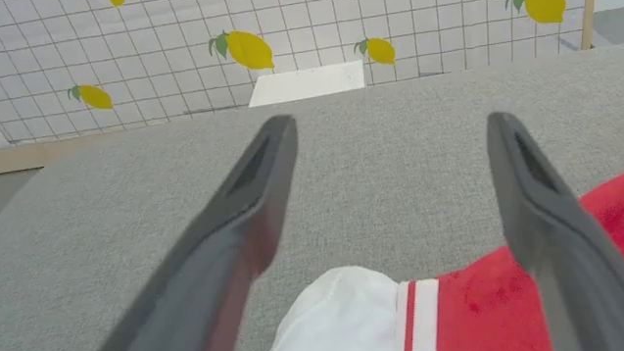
<question>The surface at <146, 8> or the surface at <452, 246>, farther from camera?
(a) the surface at <146, 8>
(b) the surface at <452, 246></question>
<answer>(a) the surface at <146, 8></answer>
<question>Order the surface at <43, 93> and the surface at <502, 343> by distance to the camera: which is closest?
(a) the surface at <43, 93>
(b) the surface at <502, 343></question>
<answer>(b) the surface at <502, 343></answer>
<question>Is the surface at <415, 74> out past 190 centimetres from the camera?
(a) No
(b) Yes</question>
<answer>(a) No</answer>
<question>From this vantage point, how far off is the surface at <463, 60>?
(a) 93.9 centimetres
(b) 198.5 centimetres</question>
<answer>(a) 93.9 centimetres</answer>
<question>What's the range from the camera to the surface at <302, 31>?
(a) 92.7 centimetres
(b) 190.8 centimetres</question>
<answer>(a) 92.7 centimetres</answer>
<question>Based on this photo, what's the distance between the surface at <146, 8> and the surface at <43, 93>?
(a) 58.1 centimetres
(b) 32.0 centimetres</question>
<answer>(b) 32.0 centimetres</answer>
